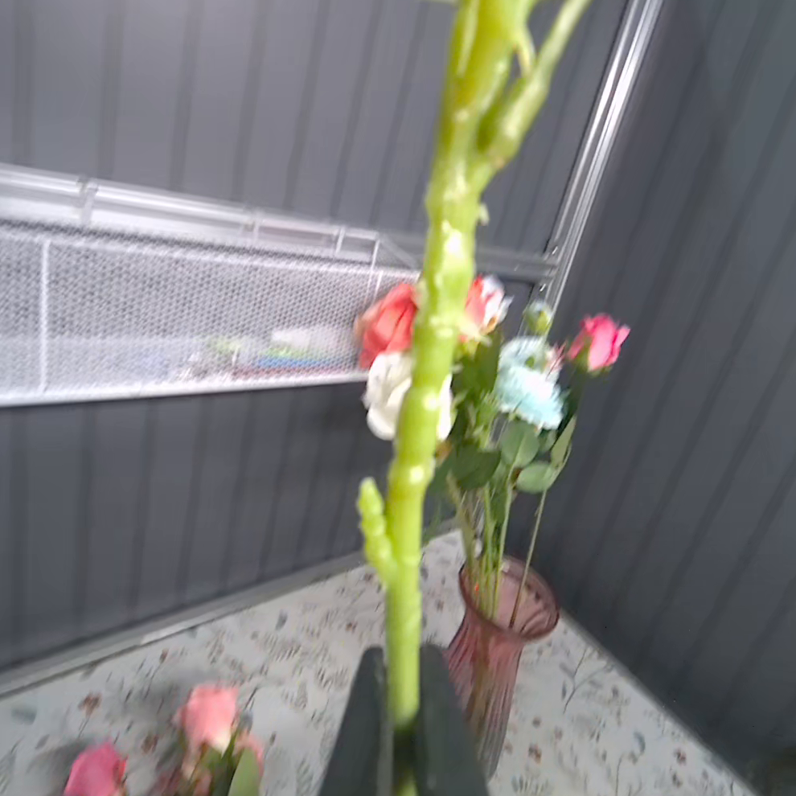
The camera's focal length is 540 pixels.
What's the 3D distance the pink rose located at <207, 717> to the pink bloom located at <94, 787>? Round it.

The 3D distance between the pink rose located at <207, 717> and the pink bloom located at <94, 787> comes to 4 in.

What's the camera's distance to the pink rose located at <207, 717>? Round it.

The camera is separated from the pink rose located at <207, 717> by 19 in.

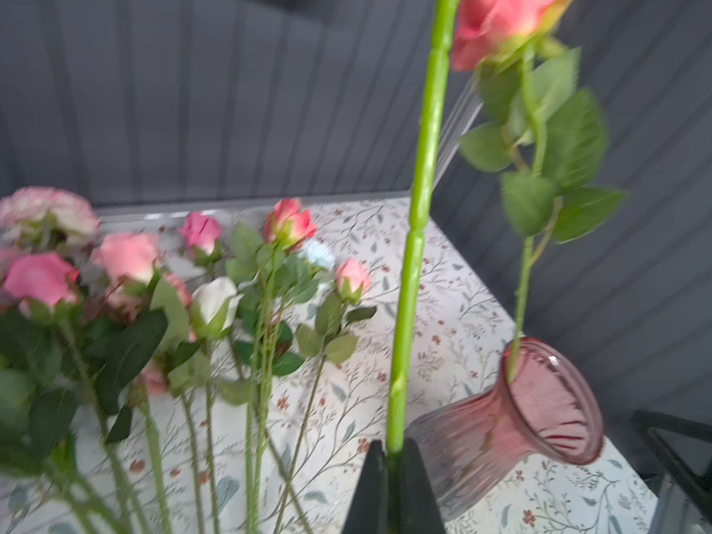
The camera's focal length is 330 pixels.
What's the 3D distance the pink rose located at <290, 226> to the vase located at <556, 430>? Round it.

The 3D distance between the pink rose located at <290, 226> and the vase located at <556, 430> comes to 15 in.

What's the camera's distance to the pink rose located at <290, 226>? Round it.

The camera is separated from the pink rose located at <290, 226> by 18 in.

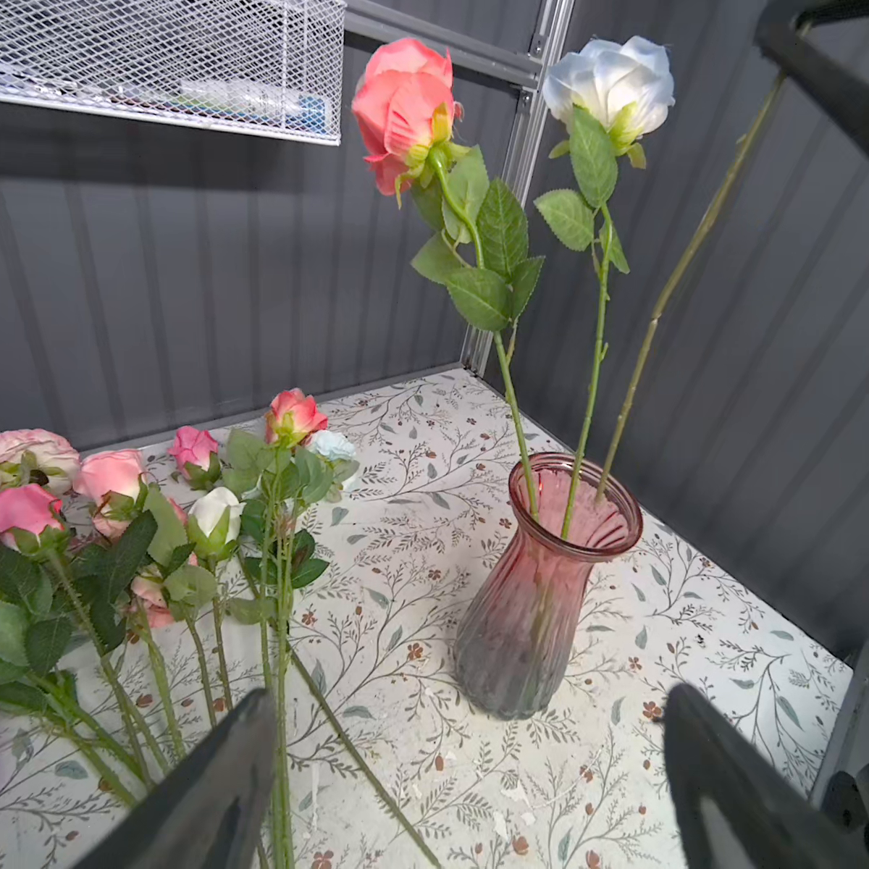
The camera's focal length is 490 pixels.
What's the 3D distance the vase located at <523, 610> to the pink rose located at <408, 110>? Round it.

The 3D distance between the vase located at <523, 610> and the pink rose located at <408, 110> comes to 13 in.

What's the camera's distance to the vase located at <523, 610>? Round it.

The camera is separated from the vase located at <523, 610> by 15 in.

